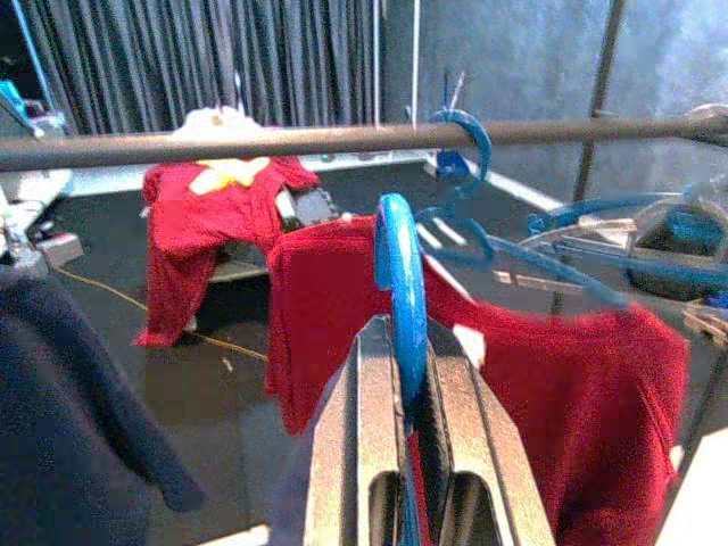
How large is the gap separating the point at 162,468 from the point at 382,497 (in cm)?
52.2

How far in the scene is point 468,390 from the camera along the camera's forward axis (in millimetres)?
79

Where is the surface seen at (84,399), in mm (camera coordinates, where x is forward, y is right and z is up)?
(429, -261, -126)

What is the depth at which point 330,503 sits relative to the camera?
0.063m

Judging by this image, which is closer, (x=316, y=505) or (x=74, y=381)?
(x=316, y=505)

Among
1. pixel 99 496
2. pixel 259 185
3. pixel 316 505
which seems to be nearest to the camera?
pixel 316 505

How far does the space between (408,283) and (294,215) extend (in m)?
1.351

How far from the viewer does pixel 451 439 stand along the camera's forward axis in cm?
7.1

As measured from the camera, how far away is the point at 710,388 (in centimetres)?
59.3

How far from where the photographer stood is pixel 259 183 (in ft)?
4.957

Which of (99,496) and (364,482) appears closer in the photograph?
(364,482)

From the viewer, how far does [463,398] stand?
7.7cm

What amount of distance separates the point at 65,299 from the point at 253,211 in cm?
104.6

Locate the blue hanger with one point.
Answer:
(400, 284)

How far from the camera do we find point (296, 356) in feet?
1.598

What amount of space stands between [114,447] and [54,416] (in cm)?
8.8

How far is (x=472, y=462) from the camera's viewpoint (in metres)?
0.068

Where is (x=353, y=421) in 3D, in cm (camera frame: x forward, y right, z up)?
(7.4, -0.2, -2.5)
